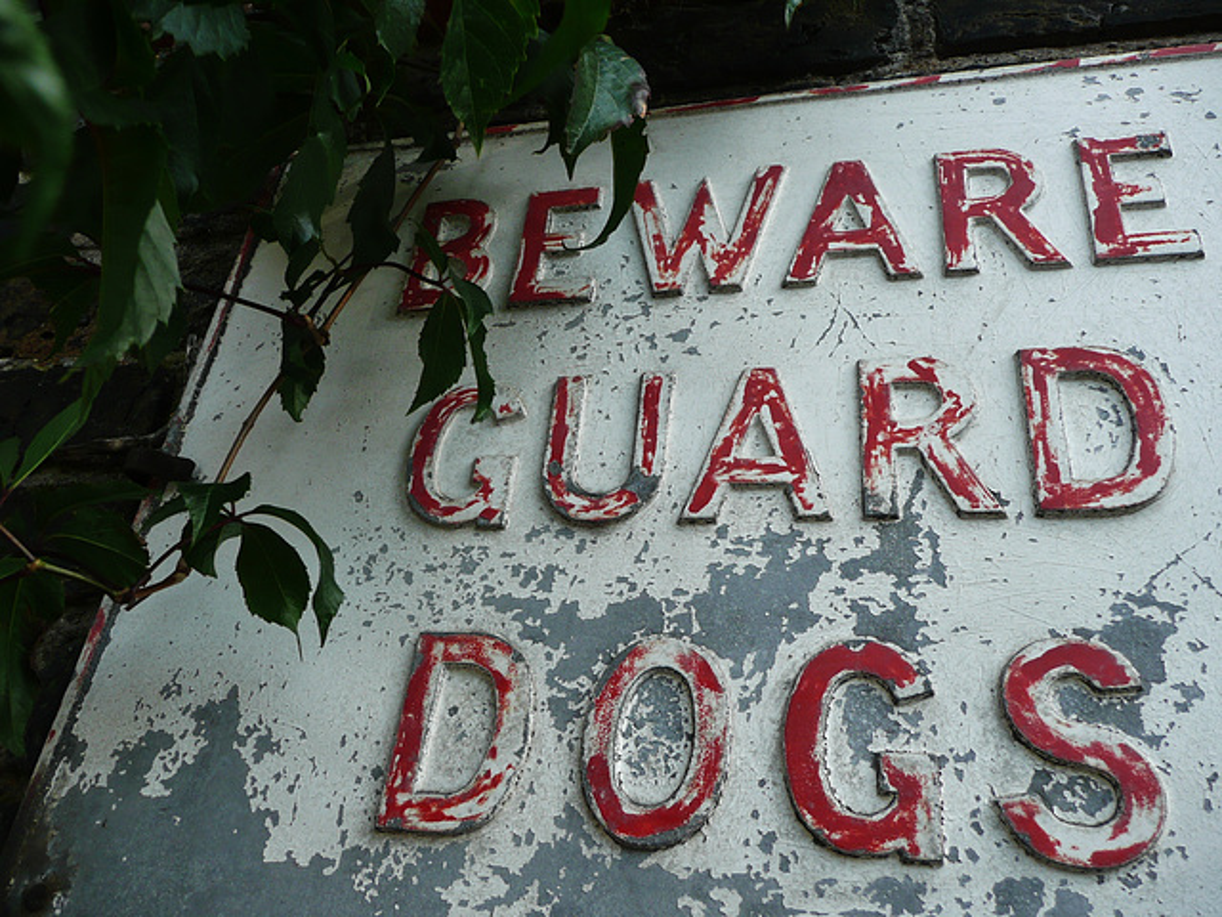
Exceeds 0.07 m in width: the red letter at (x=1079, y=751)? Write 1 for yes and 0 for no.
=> 0
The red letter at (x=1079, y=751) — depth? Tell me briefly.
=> Close to 0.475 m.
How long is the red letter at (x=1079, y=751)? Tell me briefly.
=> 0.076 m or so.
